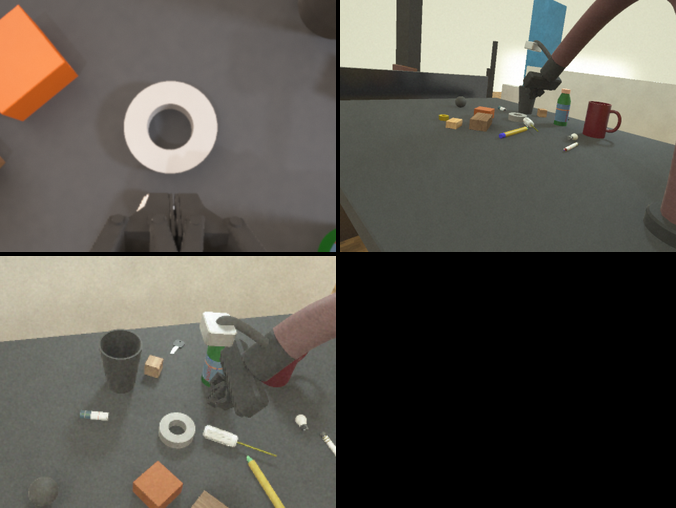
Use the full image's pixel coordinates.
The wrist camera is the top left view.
distance from fingertips to the block at (x=16, y=65) in centimeters? roughly 14.7 centimeters
How far is the roll of tape at (x=178, y=102) in front of your fingers, counting only the direction they point in centimeters? roughly 9.4 centimeters
Quick one: lateral offset from the jaws to the roll of tape at (x=178, y=102) in centimeters? right: 0.9 centimeters
